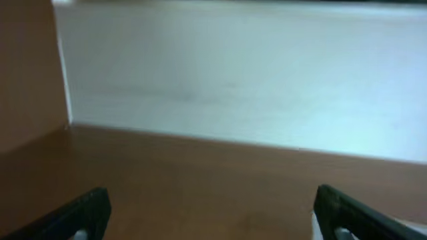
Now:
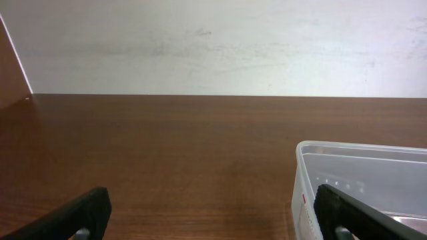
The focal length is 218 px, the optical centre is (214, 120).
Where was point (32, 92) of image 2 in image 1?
[71, 123]
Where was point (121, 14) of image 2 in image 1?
[161, 63]
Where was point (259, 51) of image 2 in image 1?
[282, 104]
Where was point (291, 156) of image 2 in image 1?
[309, 214]
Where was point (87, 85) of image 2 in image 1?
[120, 120]
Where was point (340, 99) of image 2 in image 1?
[361, 156]
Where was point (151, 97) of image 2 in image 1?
[177, 136]
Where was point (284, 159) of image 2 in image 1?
[302, 216]
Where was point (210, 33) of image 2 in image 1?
[237, 84]
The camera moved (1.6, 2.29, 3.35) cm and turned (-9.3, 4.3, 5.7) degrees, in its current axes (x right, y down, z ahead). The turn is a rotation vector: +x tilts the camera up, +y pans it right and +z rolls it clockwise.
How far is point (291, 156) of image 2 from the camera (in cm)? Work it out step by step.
Same point in image 1: (309, 214)
Lens distortion: small
Without the rotation = (309, 214) rotated by (9.3, -4.3, -5.7) degrees = (292, 164)
Parallax in y = 164 - 156 = 8 px, too small to triangulate
Estimated depth ≈ 39.3 cm
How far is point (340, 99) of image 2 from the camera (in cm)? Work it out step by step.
Same point in image 1: (361, 156)
Lens distortion: small
Without the rotation = (361, 156) rotated by (9.3, -4.3, -5.7) degrees = (338, 106)
Parallax in y = 106 - 99 = 7 px, too small to triangulate
Estimated depth ≈ 61.8 cm
